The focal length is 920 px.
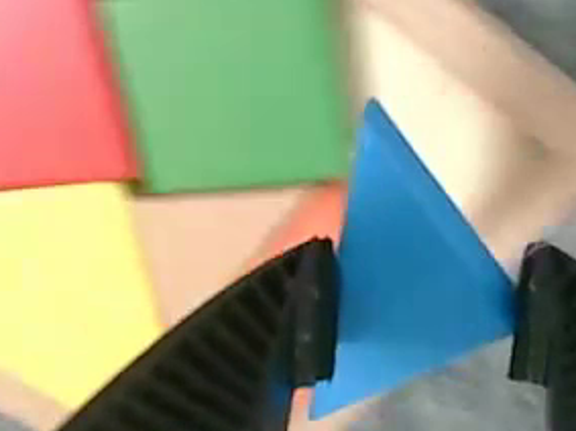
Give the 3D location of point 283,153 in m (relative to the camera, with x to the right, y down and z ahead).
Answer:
(-0.001, -0.011, 0.159)

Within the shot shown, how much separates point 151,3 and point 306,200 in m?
0.043

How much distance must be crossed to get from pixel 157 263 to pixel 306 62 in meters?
0.048

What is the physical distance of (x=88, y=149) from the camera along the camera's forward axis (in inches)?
6.43

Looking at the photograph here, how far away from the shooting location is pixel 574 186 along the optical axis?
15.6 centimetres

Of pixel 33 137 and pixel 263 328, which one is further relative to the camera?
pixel 33 137

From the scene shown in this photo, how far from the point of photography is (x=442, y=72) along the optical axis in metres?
0.157

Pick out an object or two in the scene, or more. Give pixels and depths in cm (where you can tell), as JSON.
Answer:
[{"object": "wooden tray", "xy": [560, 120], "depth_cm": 15.0}, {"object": "light-blue triangle", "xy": [412, 240]}]

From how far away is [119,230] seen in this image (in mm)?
171

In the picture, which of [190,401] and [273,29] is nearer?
[190,401]

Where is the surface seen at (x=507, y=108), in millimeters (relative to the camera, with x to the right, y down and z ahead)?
(37, -18, 150)

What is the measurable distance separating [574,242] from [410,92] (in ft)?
0.146

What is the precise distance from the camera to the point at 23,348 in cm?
18.7

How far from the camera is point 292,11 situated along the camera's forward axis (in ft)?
0.482

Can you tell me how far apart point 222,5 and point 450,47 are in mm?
37

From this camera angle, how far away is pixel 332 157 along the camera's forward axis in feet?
0.516

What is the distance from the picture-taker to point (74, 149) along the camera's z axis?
0.164m
